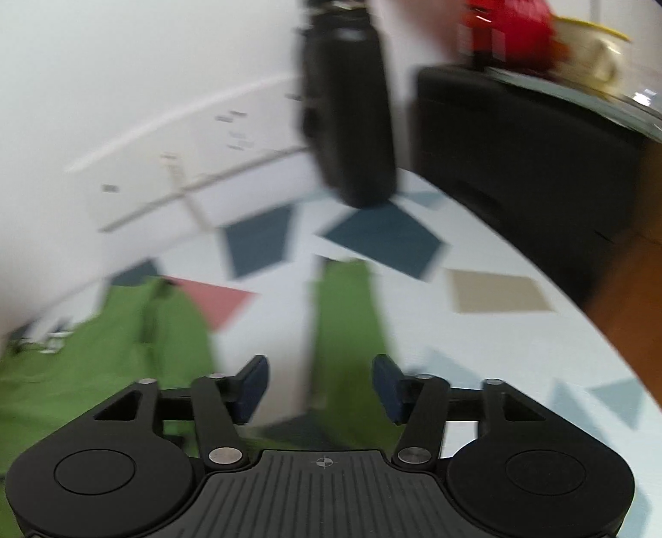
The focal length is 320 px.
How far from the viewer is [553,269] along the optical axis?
24.7 cm

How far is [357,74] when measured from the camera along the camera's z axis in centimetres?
26.3

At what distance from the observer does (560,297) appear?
21.5 cm

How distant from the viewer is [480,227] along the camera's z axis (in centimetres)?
29.7

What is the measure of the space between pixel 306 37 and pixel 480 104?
0.185 metres

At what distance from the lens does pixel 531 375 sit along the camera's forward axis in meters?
0.176

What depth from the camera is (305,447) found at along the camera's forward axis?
0.575 ft

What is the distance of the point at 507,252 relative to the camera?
26.5 cm

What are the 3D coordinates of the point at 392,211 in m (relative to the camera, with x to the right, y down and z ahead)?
(0.068, -0.063, 0.345)

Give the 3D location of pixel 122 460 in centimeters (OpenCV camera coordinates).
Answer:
(-4.0, 3.6, 4.4)

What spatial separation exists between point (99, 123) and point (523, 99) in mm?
437

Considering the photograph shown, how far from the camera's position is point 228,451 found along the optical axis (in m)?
0.054

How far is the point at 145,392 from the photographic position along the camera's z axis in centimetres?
7.3

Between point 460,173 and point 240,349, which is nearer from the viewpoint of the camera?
point 240,349

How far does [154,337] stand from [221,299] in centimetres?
7.5

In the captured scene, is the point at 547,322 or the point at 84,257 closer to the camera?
the point at 547,322

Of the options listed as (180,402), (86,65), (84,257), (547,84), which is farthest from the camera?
(84,257)

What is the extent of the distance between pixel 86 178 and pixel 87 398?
0.850ft

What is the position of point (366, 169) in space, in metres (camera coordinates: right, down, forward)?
(0.038, -0.107, 0.333)

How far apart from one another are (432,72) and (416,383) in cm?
35.0

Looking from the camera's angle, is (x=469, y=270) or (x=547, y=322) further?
(x=469, y=270)

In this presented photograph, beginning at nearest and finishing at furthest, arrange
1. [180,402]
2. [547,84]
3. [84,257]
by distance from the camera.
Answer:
[180,402]
[547,84]
[84,257]

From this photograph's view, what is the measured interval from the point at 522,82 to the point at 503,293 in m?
0.175
